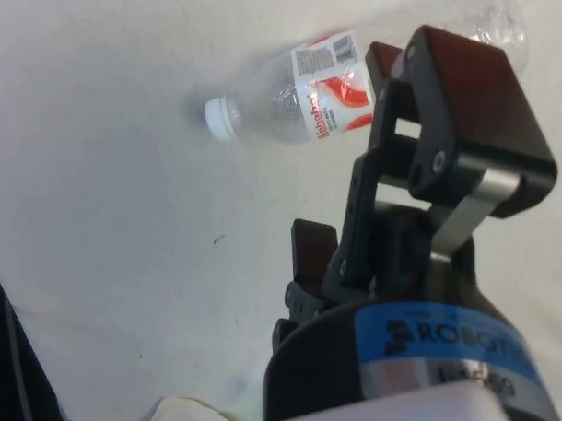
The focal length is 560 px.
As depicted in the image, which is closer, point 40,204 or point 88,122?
point 88,122

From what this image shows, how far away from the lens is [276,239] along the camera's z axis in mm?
554

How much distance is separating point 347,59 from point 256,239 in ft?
0.739

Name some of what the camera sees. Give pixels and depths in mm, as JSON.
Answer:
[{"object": "bottle", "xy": [308, 90], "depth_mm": 385}]

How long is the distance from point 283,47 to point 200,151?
0.116 meters

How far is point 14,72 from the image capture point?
1.429ft

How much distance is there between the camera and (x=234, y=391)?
2.348ft

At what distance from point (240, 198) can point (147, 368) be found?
0.290 meters

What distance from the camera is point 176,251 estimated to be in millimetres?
560

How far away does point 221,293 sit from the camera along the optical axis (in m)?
0.602

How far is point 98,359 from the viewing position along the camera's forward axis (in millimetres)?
670

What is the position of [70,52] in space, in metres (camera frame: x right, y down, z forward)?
(-0.158, -0.118, 0.427)

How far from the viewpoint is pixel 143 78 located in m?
0.442

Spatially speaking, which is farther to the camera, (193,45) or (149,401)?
(149,401)

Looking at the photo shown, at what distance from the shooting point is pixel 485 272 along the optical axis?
0.592 m

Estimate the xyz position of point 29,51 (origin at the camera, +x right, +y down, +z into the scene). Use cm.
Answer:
(-18.8, -11.9, 42.5)

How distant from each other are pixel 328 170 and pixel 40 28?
0.254 metres

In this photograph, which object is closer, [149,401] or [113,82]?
[113,82]
